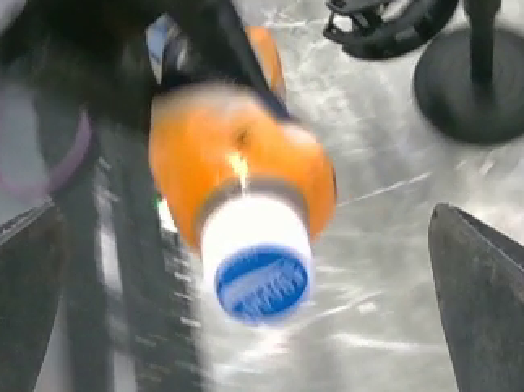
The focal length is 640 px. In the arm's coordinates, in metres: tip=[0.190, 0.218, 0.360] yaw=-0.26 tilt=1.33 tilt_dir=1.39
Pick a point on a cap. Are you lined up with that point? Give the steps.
Cap: pixel (262, 263)
Going straight down, the gripper lands at: (271, 240)
Error right in the image: about -0.004 m
Error up in the image: about -0.006 m
Image right, in the arm's axes = (cos(yaw), sin(yaw)) = (cos(-0.26), sin(-0.26)) = (0.966, -0.257)
Image up, in the arm's axes = (-sin(yaw), cos(yaw)) = (0.257, 0.966)
Move = error right * image right + error up * image up = -0.004 * (0.966, -0.257) + (-0.006) * (0.257, 0.966) = (-0.005, -0.005) m
New position = tip + move = (0.190, 0.218) + (-0.005, -0.005) = (0.185, 0.213) m
Length of the move = sqrt((-0.005)^2 + (-0.005)^2) = 0.007 m
Lined up (within 0.02 m)? 0.007 < 0.02, so yes
